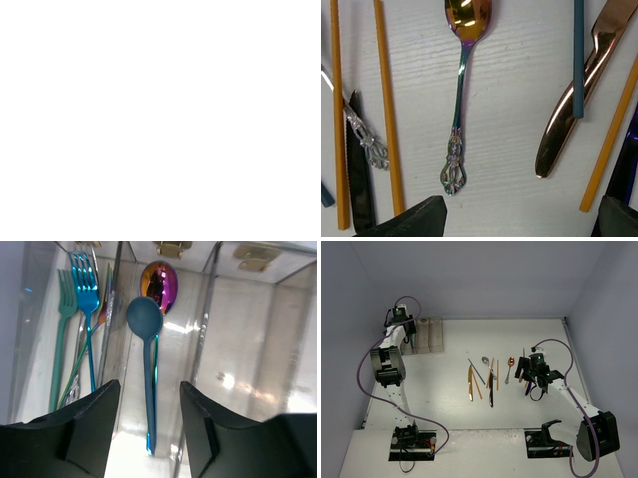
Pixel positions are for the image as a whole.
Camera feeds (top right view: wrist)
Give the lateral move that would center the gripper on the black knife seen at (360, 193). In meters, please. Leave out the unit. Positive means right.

-0.131

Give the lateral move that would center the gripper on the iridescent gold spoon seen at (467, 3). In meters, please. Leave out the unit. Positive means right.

-0.034

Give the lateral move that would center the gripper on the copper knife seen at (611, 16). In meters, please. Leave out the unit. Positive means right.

+0.057

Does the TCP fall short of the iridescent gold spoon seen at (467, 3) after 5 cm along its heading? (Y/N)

Y.

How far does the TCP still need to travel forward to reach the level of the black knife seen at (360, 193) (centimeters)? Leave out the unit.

6.5

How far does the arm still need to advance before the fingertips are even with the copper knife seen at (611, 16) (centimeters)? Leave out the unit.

11.7

